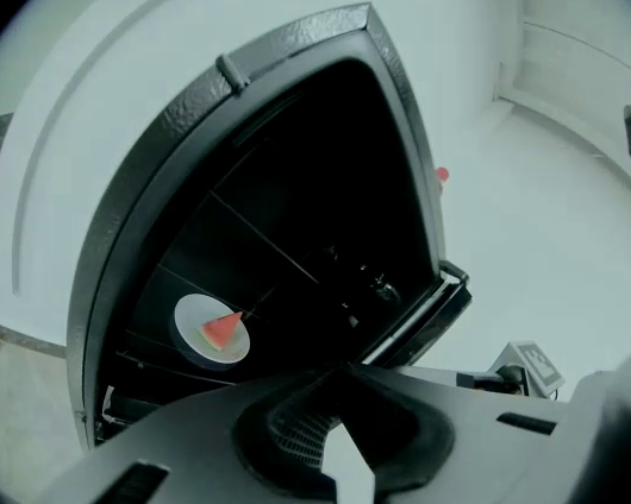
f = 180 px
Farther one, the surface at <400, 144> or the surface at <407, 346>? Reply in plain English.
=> The farther one is the surface at <407, 346>.
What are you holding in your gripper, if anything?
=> Nothing that can be seen
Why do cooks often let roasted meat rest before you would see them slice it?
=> Resting helps the meat keep more of its juices when it is cut.
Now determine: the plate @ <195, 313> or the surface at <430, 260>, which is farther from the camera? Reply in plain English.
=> I'd go with the plate @ <195, 313>.
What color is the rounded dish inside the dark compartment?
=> White
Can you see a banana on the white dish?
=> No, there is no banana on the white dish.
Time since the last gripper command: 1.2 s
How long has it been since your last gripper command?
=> It has been 1.2 seconds since my last gripper command.
